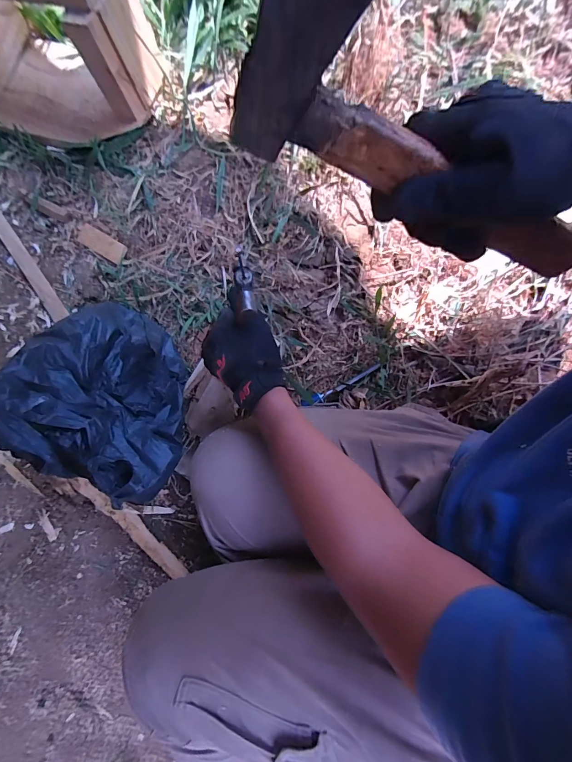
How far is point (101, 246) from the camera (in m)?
0.589
